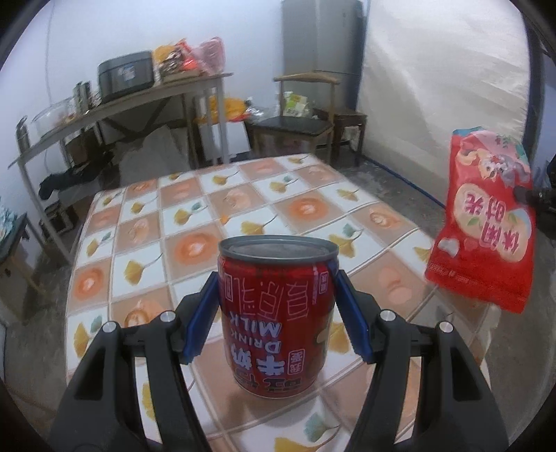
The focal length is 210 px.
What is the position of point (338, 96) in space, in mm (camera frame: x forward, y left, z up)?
(1689, -555, 1175)

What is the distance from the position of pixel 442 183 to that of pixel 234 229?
4.899 ft

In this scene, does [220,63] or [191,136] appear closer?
[220,63]

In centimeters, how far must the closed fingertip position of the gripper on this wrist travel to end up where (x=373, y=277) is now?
18.1

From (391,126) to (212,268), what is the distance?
1.721m

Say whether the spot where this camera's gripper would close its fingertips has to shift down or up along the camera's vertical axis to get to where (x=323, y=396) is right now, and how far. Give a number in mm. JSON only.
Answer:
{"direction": "down", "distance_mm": 128}

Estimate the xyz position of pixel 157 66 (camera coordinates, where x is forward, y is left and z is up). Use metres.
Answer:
(0.687, 0.573, 0.737)

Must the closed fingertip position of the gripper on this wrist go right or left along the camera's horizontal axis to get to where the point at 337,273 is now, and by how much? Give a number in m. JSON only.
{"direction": "right", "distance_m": 0.030}

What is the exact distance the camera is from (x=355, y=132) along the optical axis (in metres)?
1.407

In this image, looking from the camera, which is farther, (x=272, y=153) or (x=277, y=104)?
(x=277, y=104)

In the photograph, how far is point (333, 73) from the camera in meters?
1.528

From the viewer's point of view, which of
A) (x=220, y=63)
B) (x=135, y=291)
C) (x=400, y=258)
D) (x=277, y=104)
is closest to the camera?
(x=135, y=291)

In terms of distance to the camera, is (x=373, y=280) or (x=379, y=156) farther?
(x=379, y=156)

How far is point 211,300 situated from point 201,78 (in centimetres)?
87.4

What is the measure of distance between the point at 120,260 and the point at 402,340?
0.371 metres

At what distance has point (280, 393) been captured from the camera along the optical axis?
8.7 centimetres

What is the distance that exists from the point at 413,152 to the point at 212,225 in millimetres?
1567

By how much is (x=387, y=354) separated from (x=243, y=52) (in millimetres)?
2341

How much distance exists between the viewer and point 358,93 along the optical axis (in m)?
1.605

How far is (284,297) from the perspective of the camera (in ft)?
0.277

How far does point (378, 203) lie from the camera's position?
38.5cm

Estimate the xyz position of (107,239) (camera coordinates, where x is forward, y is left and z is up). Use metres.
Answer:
(0.308, 0.325, -0.033)

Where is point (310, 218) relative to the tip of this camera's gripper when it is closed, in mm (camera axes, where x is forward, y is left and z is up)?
(225, -54, 41)

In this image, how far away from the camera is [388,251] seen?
0.288 metres

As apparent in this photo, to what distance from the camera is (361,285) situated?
24.8 cm

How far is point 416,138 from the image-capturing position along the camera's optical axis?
124.6 centimetres

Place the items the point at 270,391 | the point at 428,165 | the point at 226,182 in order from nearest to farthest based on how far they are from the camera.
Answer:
the point at 270,391
the point at 226,182
the point at 428,165
